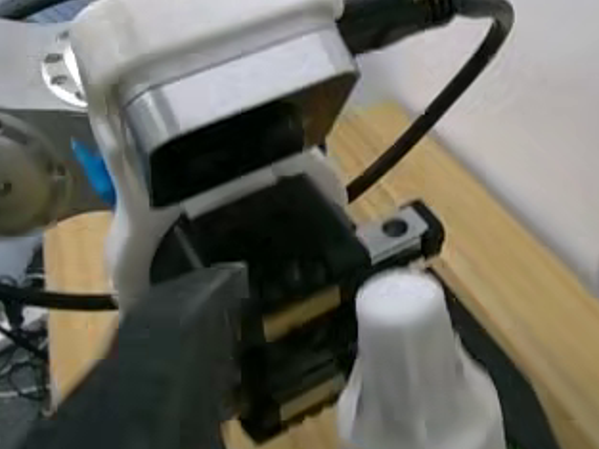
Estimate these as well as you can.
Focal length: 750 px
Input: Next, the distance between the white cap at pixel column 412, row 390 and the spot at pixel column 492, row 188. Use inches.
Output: 16.1 in
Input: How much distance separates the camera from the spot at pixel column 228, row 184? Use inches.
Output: 6.4 in
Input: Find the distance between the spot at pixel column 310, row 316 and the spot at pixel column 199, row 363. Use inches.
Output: 3.1 in
